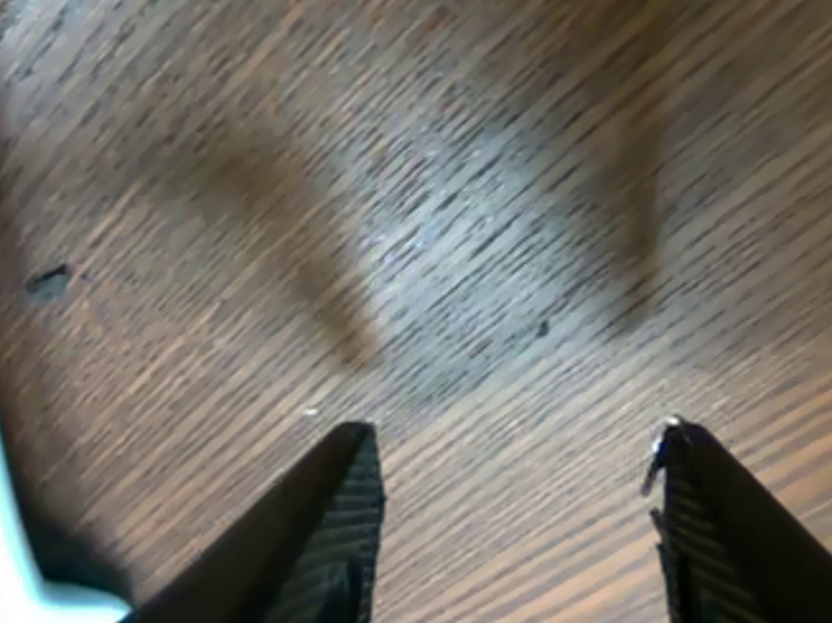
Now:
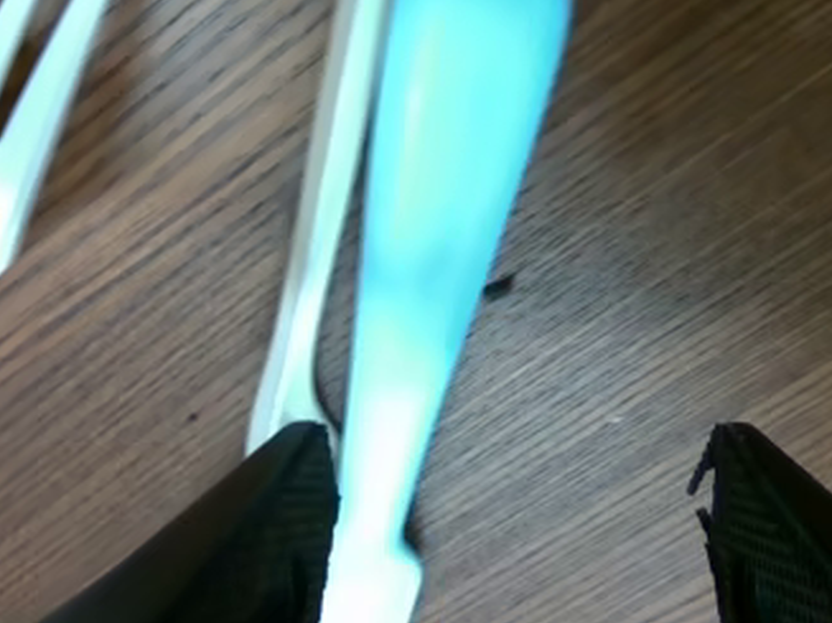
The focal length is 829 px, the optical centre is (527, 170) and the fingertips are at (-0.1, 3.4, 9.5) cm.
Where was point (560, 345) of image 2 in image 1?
[187, 335]
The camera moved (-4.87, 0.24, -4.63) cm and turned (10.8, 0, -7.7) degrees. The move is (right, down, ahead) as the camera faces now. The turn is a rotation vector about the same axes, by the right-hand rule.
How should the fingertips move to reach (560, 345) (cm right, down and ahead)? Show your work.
Match in image 1: (187, 335)
Lens distortion: small
With the camera's turn undone = (187, 335) rotated by (-10.8, 0, 7.7) degrees = (138, 454)
Disparity in x = 138 - 560 = -422 px
Pixels from centre = 138 - 527 = -389 px
Depth = (focal length * move right - pixels from centre * move ahead) / disparity = (829 * (-4.87) - (-389) * (-4.63)) / (-422) = (-4037.23 - 1801.07) / (-422) = -5838.3 / (-422) = 13.8 cm
Right of the camera = (x - centre x) * depth / focal length = (560 - 527) * 13.8 / 829 = 0.5 cm
Down from the camera = (y - centre y) * depth / focal length = (345 - 170) * 13.8 / 829 = 2.9 cm
From the fingertips = (right, down, depth) - fingertips = (0.5, 2.9, 13.8) - (-0.1, 3.4, 9.5) = (0.6, -0.5, 4.3) cm
Between the fingers? no
